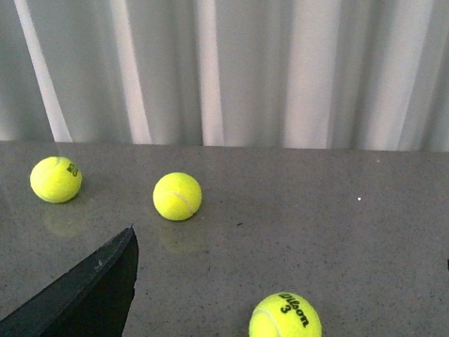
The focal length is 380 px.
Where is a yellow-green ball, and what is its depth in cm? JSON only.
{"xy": [55, 178], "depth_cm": 53.7}
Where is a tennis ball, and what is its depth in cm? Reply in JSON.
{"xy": [285, 327], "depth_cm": 32.5}
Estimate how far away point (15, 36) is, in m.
0.647
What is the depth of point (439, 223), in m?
0.540
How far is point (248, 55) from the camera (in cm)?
65.5
